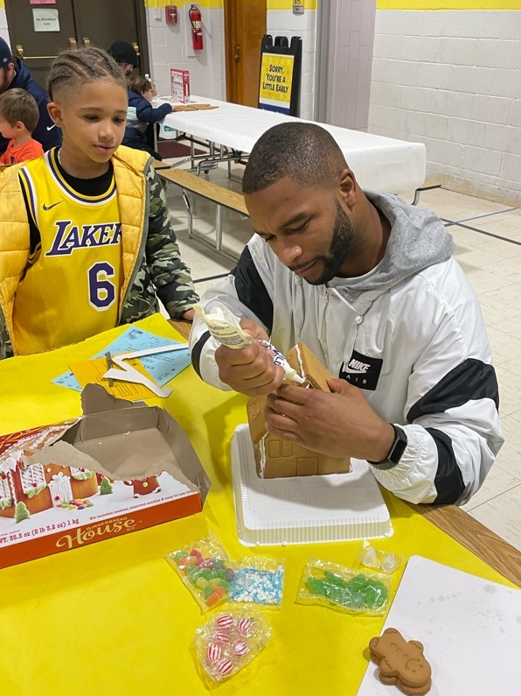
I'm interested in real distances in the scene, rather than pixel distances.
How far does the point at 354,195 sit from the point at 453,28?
5055 millimetres

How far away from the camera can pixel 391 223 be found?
1267 millimetres

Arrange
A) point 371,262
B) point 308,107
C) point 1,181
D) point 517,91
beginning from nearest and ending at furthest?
point 371,262 < point 1,181 < point 517,91 < point 308,107

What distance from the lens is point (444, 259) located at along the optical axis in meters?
1.23

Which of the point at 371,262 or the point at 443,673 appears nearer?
the point at 443,673

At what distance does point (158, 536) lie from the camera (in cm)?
103

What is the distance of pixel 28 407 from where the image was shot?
4.49ft

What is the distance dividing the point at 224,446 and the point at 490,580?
54 cm

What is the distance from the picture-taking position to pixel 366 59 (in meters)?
7.44

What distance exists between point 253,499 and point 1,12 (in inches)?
303

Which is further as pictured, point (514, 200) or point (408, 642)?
point (514, 200)

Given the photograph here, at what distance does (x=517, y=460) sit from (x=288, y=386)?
1684 mm

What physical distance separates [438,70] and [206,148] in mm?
3072

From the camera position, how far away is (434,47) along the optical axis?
18.2 feet

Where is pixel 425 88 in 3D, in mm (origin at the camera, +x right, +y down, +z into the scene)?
(1552, -2438, 5789)

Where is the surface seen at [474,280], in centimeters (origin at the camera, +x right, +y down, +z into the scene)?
(137, -43, 396)

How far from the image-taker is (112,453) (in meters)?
1.16

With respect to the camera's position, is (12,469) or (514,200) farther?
(514,200)

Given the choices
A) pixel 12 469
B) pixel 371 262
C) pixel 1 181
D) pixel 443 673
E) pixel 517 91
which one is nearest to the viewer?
pixel 443 673

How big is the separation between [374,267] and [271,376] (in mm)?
388

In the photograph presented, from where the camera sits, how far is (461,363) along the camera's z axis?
1.12 metres

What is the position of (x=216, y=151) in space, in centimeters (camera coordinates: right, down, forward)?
(-51, -228, 718)

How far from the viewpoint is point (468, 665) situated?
2.70 feet
